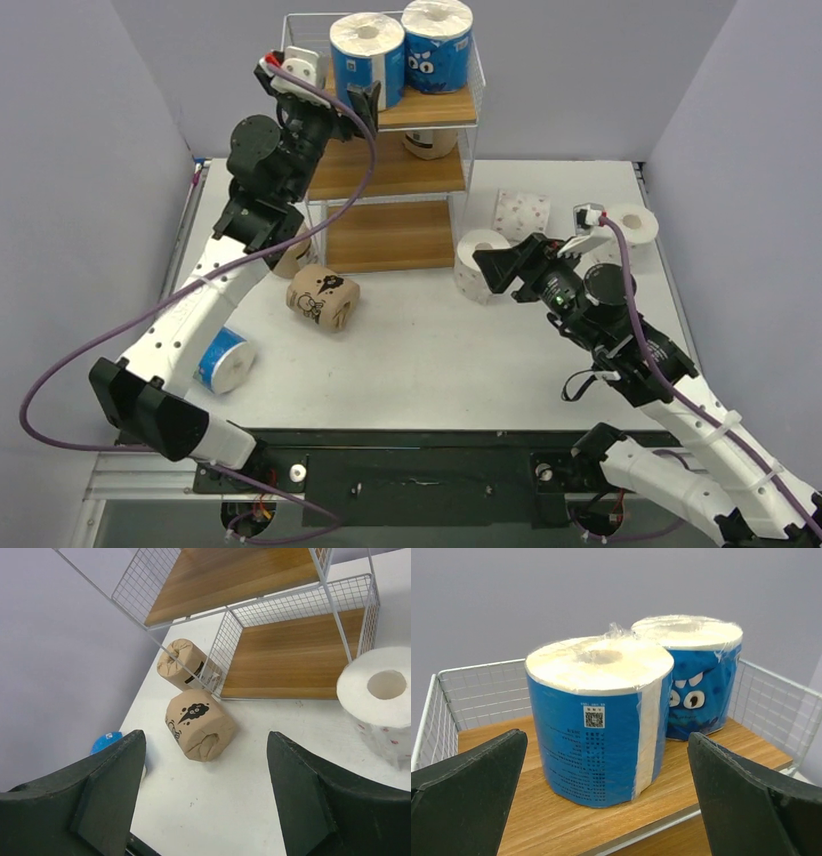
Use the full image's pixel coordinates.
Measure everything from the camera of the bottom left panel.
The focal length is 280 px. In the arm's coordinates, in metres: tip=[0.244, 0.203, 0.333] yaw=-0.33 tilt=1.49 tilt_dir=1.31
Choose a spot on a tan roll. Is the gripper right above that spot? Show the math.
Tan roll: at (199, 724)
Going straight down, the gripper lands at: (351, 827)
Gap right in the picture ≈ -0.195 m
Gap up in the picture ≈ 0.181 m
Picture right, in the arm's axes = (cos(yaw), sin(yaw)) = (cos(-0.33), sin(-0.33)) = (0.946, -0.324)
Picture up, in the arm's axes = (-sin(yaw), cos(yaw)) = (0.324, 0.946)
Move = gap right * picture right + gap up * picture up = -0.195 * (0.946, -0.324) + 0.181 * (0.324, 0.946) = (-0.126, 0.234) m
Goal = tip + move = (0.244, 0.203) + (-0.126, 0.234) = (0.118, 0.437) m
Length of the move = sqrt((-0.126)^2 + 0.234^2) = 0.266 m
Lined up (within 0.02 m)? 0.266 >= 0.02, so no
